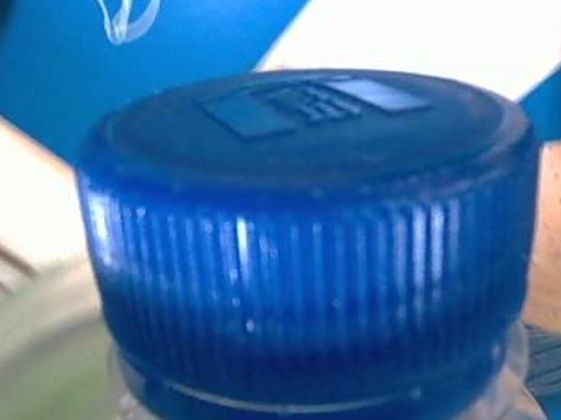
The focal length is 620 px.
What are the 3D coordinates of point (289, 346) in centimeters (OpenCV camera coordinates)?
(0.1, 1.5, 6.9)

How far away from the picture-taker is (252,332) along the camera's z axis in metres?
0.070

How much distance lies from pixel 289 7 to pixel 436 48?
86mm

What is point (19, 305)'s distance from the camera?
0.744 feet

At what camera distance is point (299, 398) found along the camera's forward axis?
2.79 inches

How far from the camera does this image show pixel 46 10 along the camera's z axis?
1.335 ft

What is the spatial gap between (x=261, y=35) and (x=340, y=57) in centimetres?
4.8

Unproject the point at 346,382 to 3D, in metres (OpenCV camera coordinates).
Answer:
(0.008, 0.020, 0.071)

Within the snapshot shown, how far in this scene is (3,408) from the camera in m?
0.230

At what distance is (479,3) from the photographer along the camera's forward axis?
32.6 cm

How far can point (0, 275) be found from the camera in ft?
1.788

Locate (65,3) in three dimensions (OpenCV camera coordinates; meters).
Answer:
(-0.131, -0.126, 0.399)

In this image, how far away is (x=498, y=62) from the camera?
34.0 centimetres

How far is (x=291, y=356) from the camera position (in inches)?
2.74
